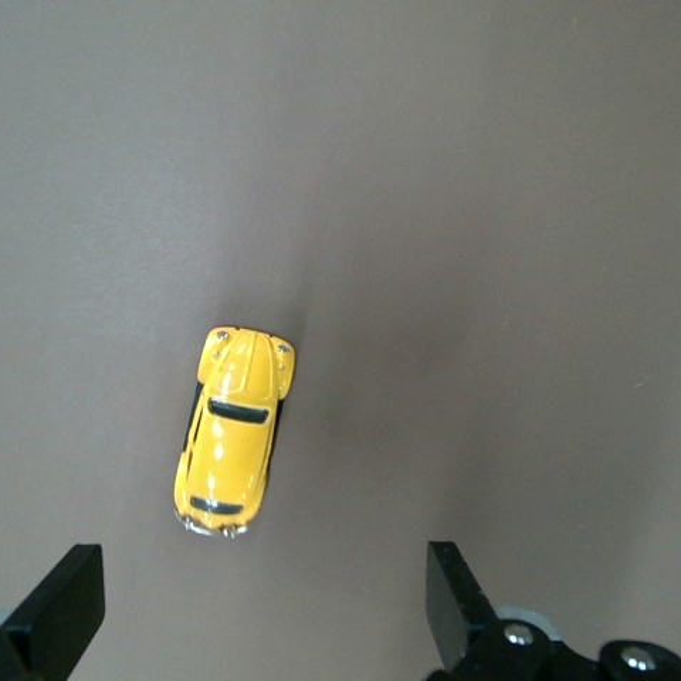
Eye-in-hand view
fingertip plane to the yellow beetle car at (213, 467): 87 mm
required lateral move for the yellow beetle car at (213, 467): Left
